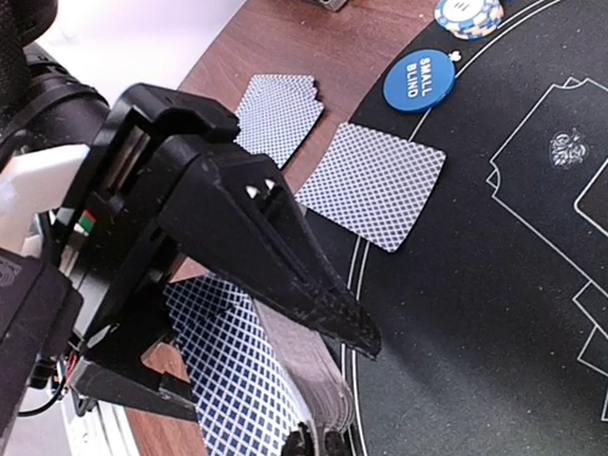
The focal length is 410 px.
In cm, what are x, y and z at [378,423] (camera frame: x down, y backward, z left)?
(9.7, -18.7, -3.7)

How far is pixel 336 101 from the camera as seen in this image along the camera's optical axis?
0.289 metres

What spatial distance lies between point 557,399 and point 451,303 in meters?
0.069

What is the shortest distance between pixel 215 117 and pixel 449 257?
13.2cm

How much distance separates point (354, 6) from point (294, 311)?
29.9cm

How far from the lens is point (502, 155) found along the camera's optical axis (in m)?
0.194

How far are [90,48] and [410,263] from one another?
483 millimetres

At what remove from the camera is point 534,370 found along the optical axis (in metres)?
0.151

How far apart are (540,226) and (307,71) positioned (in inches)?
8.95

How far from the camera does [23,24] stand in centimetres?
9.8

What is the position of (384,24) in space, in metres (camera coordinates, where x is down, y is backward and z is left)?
(-0.156, -0.286, -0.062)

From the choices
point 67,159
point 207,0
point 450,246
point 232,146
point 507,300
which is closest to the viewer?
point 67,159

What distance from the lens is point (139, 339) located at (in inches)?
5.26

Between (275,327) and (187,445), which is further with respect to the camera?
(187,445)

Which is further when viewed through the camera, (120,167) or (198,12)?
(198,12)

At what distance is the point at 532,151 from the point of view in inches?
7.25

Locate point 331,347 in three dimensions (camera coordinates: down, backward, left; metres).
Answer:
(0.065, -0.219, -0.015)

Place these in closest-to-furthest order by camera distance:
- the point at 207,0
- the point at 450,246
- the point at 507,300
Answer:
the point at 507,300
the point at 450,246
the point at 207,0

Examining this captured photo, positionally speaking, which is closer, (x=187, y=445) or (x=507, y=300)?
(x=507, y=300)

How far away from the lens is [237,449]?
10.3 centimetres

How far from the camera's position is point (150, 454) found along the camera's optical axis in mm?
286

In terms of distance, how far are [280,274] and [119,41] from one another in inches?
19.59

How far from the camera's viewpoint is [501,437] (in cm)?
14.9
